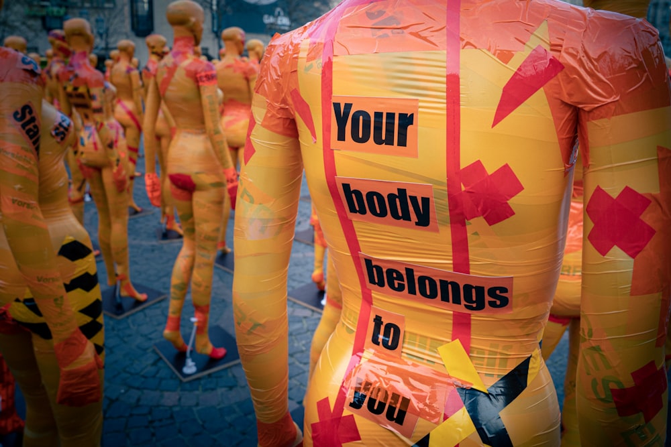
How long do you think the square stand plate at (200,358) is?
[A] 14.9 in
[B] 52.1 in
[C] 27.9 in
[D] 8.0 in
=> [A] 14.9 in
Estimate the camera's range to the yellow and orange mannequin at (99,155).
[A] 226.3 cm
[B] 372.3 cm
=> [B] 372.3 cm
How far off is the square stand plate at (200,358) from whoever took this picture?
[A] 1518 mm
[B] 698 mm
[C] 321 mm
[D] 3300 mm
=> [D] 3300 mm
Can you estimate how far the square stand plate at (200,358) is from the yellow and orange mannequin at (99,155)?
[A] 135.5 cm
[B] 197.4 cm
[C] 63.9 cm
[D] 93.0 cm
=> [A] 135.5 cm
